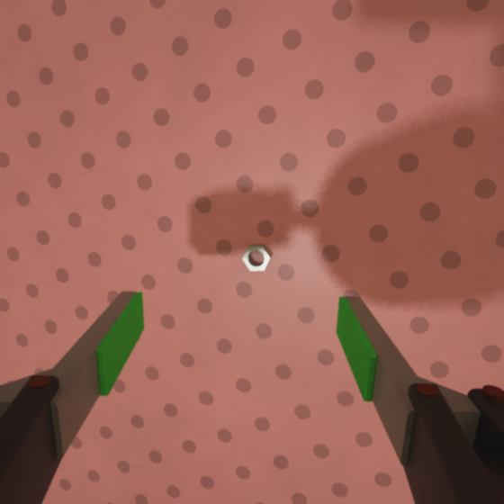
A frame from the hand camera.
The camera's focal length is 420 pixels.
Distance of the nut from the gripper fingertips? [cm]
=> 6.6 cm
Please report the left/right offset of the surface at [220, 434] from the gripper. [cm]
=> left: 1.5 cm
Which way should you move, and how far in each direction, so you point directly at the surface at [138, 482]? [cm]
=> left: 7.0 cm, down: 15.4 cm
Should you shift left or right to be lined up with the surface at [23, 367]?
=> left
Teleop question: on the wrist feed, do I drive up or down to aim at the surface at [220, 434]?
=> down
